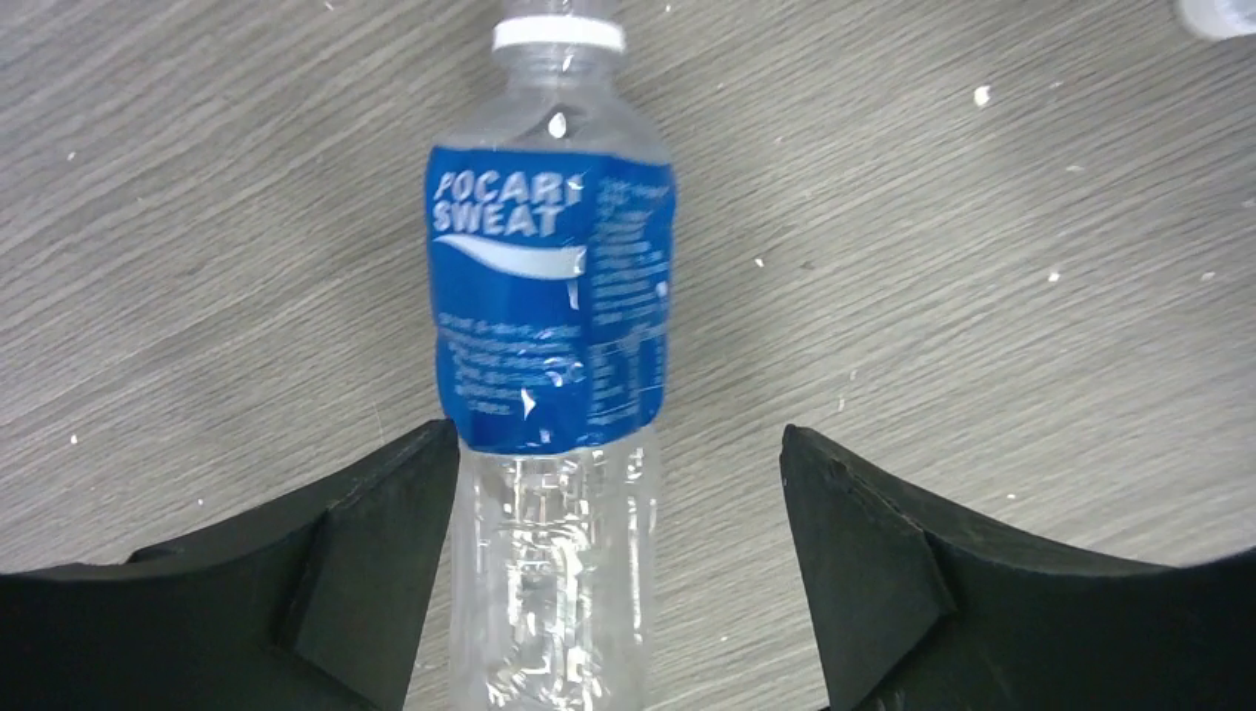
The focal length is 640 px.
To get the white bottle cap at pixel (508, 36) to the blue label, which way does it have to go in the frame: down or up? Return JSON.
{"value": "down"}
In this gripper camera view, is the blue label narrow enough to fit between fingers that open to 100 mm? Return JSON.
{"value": true}
